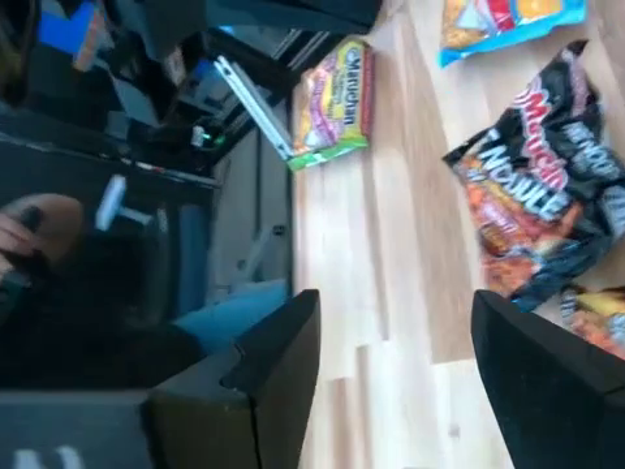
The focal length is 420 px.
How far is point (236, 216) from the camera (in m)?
2.35
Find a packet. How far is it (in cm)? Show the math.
Pixel: (555, 193)
Opposite edges: (471, 209), (612, 151)
Size in pixels = sqrt((612 - 471)**2 + (209 - 151)**2) = 152 px
Physical size ~ 8.7 cm
Distance from the camera = focal length * physical size / size in pixels = 420 * 8.7 / 152 = 24.0 cm
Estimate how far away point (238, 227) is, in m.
2.29
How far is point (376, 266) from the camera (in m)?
0.40
